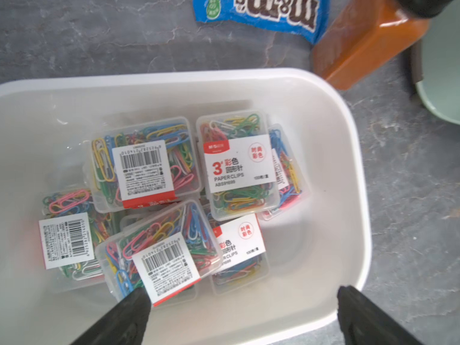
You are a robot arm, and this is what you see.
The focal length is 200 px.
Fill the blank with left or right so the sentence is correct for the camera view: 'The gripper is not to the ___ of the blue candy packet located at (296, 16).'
right
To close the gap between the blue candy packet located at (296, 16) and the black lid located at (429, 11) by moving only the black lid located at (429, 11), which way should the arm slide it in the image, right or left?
left
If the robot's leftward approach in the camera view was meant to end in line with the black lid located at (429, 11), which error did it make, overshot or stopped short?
overshot
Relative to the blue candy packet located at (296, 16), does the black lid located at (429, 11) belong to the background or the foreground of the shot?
the foreground
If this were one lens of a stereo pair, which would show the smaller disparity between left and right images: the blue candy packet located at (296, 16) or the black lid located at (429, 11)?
the blue candy packet
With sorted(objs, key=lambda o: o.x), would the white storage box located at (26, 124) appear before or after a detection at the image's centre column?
before
